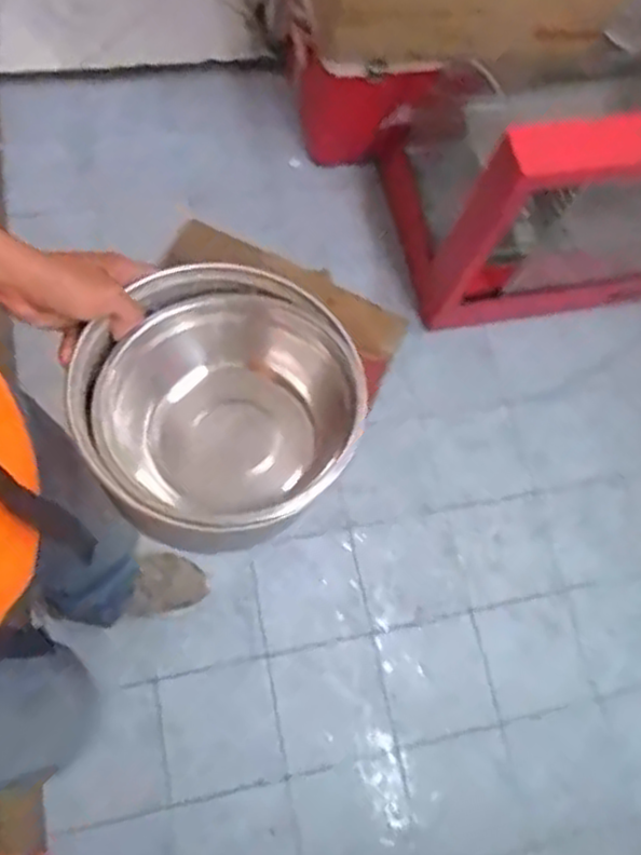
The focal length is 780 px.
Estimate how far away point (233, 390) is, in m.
0.593
